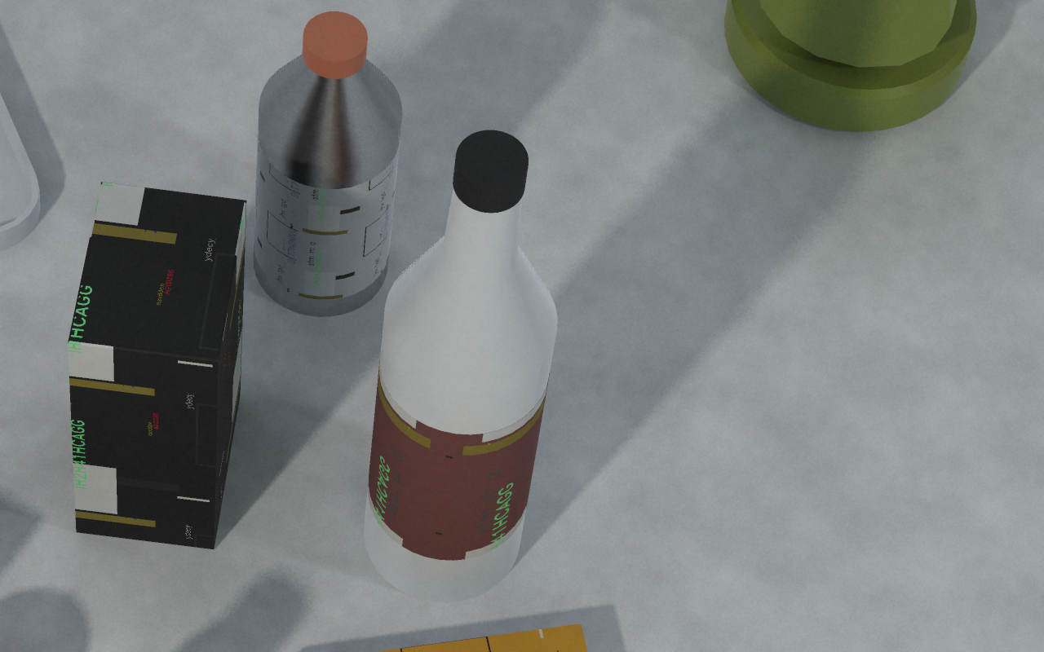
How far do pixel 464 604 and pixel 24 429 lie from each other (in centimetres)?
23.3

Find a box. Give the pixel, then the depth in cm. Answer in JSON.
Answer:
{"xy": [157, 363], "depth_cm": 145.8}

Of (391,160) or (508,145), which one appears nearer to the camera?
(508,145)

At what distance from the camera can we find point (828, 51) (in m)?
1.729

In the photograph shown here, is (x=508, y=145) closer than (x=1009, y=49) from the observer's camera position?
Yes

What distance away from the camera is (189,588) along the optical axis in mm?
1574

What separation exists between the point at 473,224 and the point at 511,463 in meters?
0.163

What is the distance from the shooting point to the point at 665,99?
1.766 metres

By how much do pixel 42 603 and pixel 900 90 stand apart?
1.727ft

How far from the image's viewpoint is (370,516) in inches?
61.68

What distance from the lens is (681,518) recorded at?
162.0 centimetres

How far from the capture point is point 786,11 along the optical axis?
1.712m

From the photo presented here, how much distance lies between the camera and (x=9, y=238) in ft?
5.476

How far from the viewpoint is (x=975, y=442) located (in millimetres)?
1661

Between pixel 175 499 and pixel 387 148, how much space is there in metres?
0.194

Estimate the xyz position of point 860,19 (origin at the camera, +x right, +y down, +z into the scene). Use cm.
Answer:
(17.4, -15.8, 170.2)

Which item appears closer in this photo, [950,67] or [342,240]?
[342,240]

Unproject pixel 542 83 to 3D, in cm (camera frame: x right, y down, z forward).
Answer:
(1.1, -12.9, 176.5)
